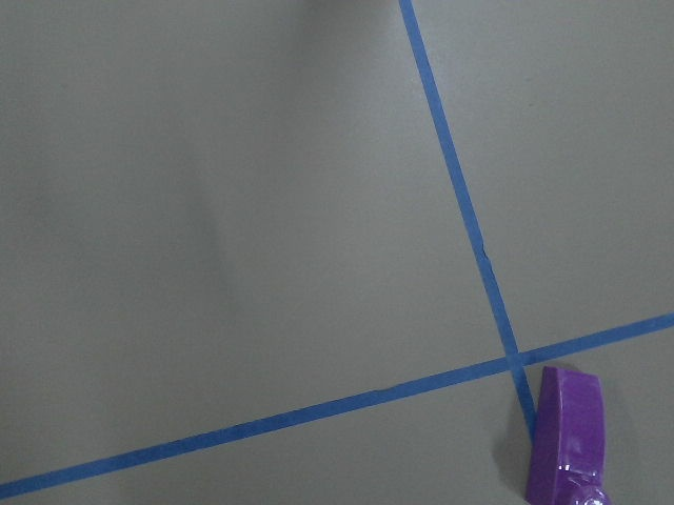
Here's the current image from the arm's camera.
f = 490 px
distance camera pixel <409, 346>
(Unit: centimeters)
35.7 centimeters

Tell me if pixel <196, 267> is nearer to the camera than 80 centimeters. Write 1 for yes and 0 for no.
1

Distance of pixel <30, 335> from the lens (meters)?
0.353 meters

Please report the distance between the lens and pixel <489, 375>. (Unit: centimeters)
35.5 centimeters

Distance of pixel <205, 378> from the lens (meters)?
0.351 meters

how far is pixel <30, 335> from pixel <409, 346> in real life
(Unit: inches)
10.8 inches

